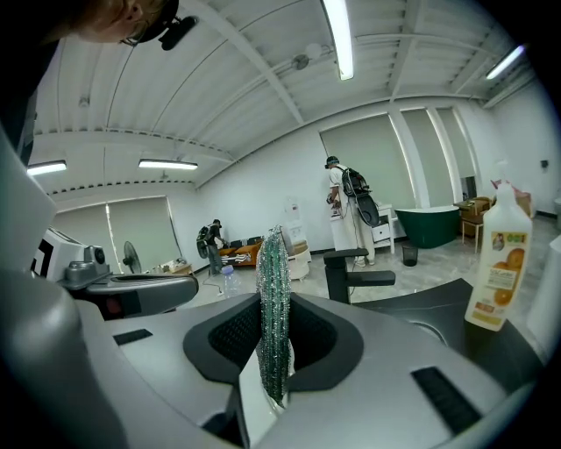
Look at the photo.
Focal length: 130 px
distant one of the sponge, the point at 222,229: the point at 222,229
